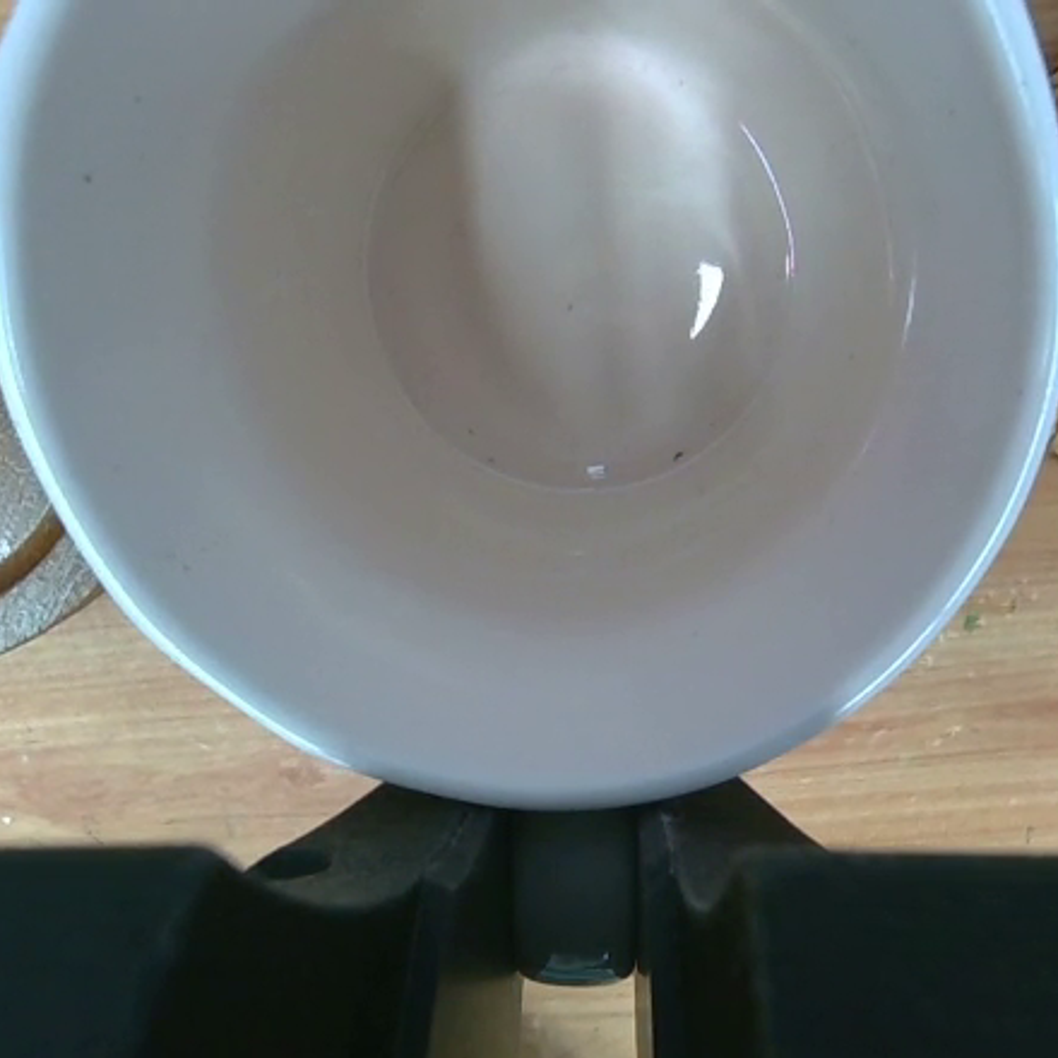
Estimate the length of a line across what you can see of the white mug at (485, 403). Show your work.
Real size ≈ 9.0 cm
Endpoints: (8, 403), (1056, 403)
Apparent size = 1056 - 8 = 1048 px
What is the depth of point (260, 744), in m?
0.192
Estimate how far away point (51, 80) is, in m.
0.072
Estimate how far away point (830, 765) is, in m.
0.199
